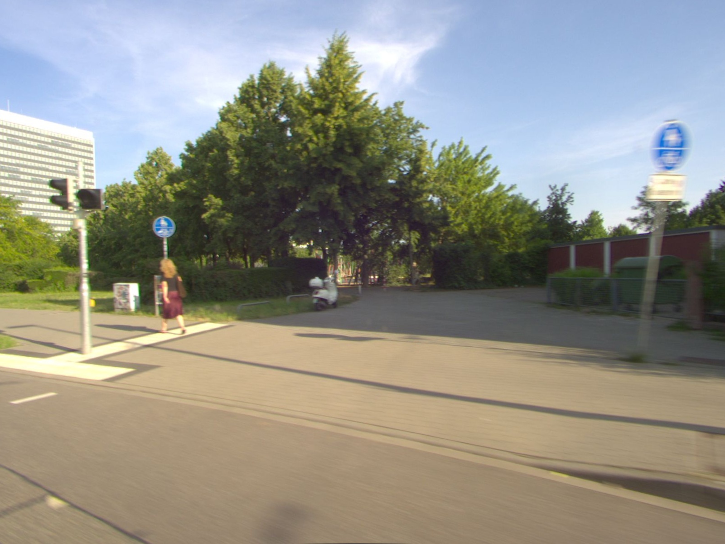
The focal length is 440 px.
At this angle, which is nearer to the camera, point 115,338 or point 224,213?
point 115,338

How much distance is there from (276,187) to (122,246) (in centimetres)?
4522

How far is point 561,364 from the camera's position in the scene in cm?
612

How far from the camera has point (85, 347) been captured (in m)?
8.19

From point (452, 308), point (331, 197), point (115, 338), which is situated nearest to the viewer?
point (115, 338)

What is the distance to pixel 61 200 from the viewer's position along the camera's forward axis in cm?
788

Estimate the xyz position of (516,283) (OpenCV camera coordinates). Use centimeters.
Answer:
(894, 66, 2597)

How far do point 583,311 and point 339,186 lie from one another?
1120cm

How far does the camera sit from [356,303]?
60.6 feet

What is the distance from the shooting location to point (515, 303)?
1592cm

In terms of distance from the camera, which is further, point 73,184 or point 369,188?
point 369,188

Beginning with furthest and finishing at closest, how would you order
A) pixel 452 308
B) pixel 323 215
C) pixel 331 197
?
pixel 323 215
pixel 331 197
pixel 452 308

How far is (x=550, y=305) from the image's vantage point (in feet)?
48.2

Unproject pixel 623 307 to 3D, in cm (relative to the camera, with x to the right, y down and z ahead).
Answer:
(785, 102, 1353)

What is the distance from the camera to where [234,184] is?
2463cm

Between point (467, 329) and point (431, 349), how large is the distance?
2.89 m

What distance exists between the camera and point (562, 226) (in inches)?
1745

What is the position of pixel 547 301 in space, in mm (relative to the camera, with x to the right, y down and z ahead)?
(6676, 1021, 16227)

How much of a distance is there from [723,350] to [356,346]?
18.9 ft

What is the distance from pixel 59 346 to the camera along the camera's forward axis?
9.01 metres

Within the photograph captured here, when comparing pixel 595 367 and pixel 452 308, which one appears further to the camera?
pixel 452 308

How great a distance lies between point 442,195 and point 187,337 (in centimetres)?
2311

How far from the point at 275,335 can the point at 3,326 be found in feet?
27.4
